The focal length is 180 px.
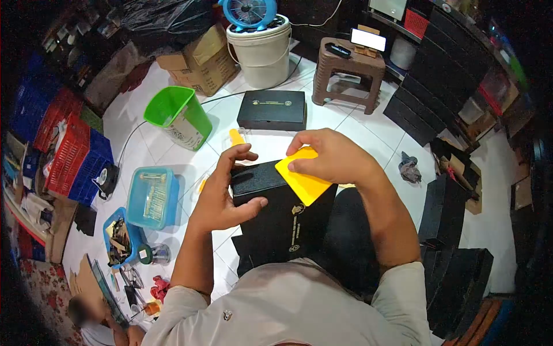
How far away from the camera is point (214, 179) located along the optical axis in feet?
0.883

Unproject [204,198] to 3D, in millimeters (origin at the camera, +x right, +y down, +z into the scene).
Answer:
(-114, 33, 276)

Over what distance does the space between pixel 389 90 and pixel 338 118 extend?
1.557 feet

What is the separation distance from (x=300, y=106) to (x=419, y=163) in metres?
0.670

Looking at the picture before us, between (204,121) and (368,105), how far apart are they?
2.676 ft

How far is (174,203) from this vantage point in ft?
2.274

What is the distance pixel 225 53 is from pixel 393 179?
1065mm

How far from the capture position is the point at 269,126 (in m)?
0.767

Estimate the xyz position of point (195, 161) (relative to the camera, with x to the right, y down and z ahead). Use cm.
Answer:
(-37.4, -8.4, 78.8)

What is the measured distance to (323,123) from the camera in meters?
0.791

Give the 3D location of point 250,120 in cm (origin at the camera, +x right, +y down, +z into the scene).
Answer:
(-10.5, -26.7, 77.8)

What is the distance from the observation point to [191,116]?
26.17 inches

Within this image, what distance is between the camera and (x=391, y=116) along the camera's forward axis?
2.406 ft

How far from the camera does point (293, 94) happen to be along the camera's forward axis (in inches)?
30.52

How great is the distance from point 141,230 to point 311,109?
41.81 inches

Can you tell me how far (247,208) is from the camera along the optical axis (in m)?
0.272

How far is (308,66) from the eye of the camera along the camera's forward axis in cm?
95.0
